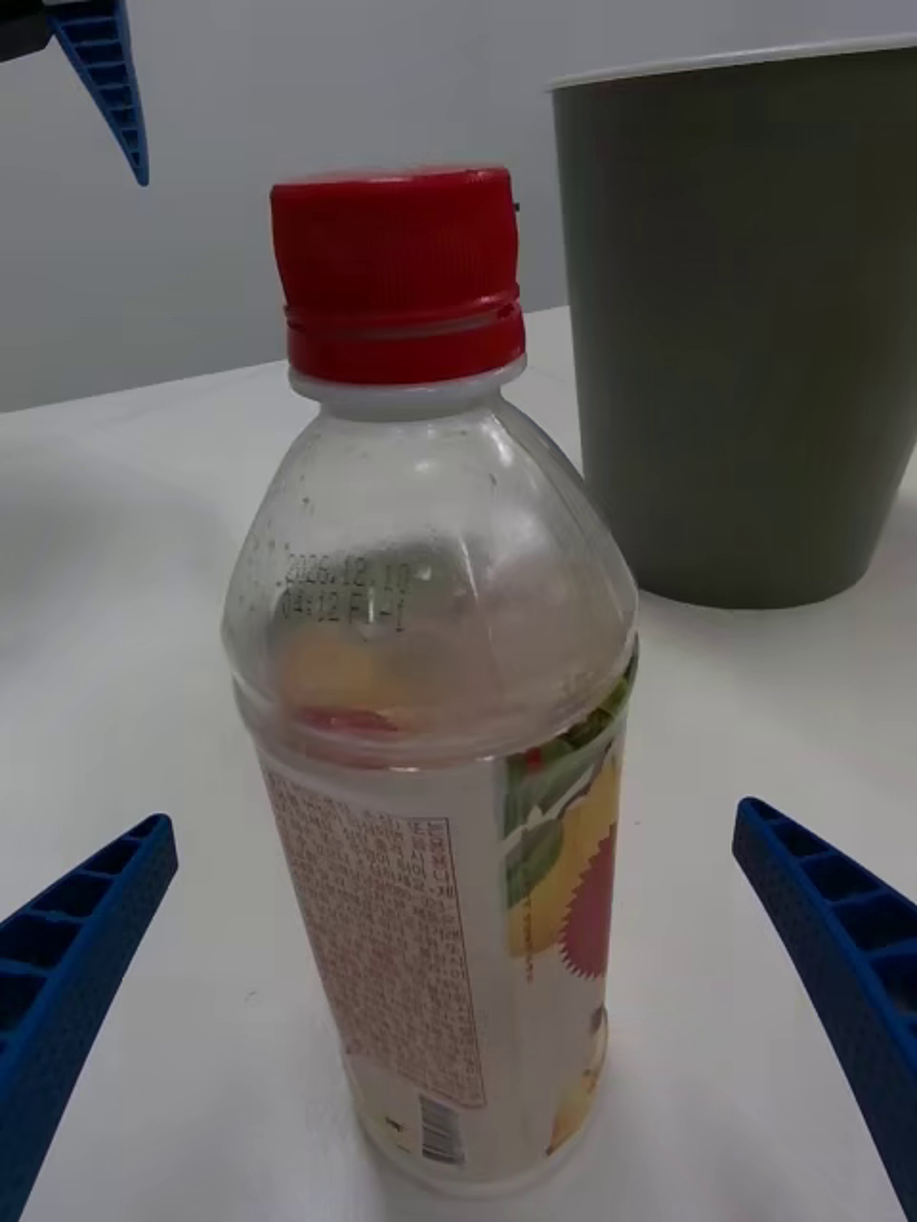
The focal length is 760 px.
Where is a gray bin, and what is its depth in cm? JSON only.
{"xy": [734, 327], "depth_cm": 29.5}
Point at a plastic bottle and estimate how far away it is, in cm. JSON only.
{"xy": [430, 764], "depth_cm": 10.2}
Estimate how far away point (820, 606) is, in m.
0.378
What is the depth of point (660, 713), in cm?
31.8
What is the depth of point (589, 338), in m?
0.346
